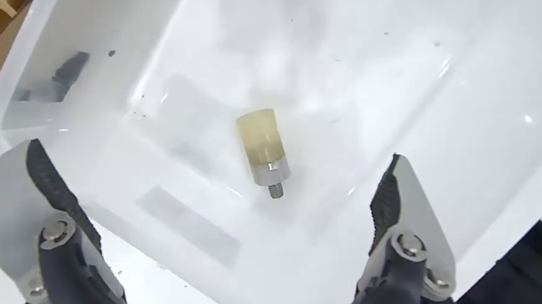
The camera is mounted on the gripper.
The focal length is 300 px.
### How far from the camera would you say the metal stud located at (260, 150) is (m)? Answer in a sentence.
In this image, the depth of the metal stud located at (260, 150) is roughly 0.184 m.

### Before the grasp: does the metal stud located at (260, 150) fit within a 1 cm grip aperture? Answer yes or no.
No.

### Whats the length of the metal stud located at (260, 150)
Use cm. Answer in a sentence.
In real life, the metal stud located at (260, 150) is about 6.1 cm long.

